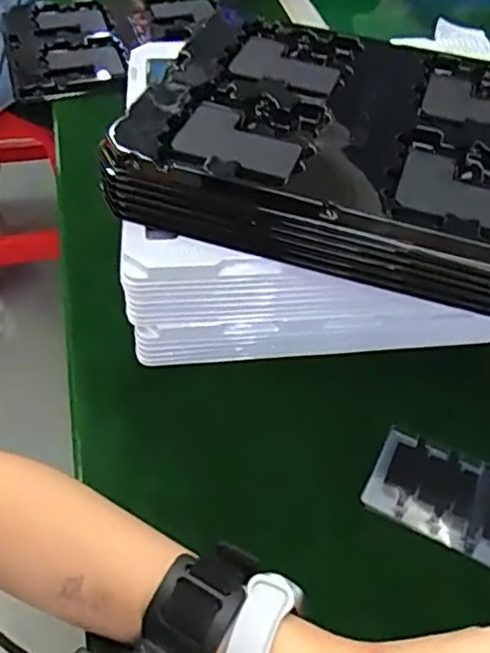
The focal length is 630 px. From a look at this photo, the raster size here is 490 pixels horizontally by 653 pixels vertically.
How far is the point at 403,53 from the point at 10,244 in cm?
108.0

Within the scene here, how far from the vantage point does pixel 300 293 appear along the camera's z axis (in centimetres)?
41.7

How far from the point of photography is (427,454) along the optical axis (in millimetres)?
407

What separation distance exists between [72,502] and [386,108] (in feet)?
1.059

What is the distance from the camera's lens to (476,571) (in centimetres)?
36.2

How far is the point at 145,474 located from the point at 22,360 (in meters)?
1.353

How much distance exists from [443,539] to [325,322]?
0.155 m

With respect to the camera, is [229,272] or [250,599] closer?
[250,599]

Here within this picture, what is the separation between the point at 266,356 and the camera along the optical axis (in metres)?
0.453

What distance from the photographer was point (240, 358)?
0.452 m

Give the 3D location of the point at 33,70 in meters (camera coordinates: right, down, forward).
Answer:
(-0.246, -0.297, 0.729)

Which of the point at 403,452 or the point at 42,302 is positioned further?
the point at 42,302

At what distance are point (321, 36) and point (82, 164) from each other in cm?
23.8

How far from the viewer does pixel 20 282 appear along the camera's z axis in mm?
1569

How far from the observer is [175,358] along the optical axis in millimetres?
444

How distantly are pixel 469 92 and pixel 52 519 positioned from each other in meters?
0.402

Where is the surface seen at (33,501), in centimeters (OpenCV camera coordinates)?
(-10.7, 8.8, 32.1)

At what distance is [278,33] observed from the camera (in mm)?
510

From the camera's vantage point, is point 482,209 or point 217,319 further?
point 217,319

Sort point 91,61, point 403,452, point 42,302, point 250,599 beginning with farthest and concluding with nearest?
point 42,302 > point 91,61 > point 403,452 > point 250,599

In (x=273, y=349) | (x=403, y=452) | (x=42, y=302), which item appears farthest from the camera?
(x=42, y=302)

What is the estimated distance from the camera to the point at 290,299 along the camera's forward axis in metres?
0.419

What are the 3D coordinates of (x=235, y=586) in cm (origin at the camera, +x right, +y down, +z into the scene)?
(-0.4, 11.8, 28.9)
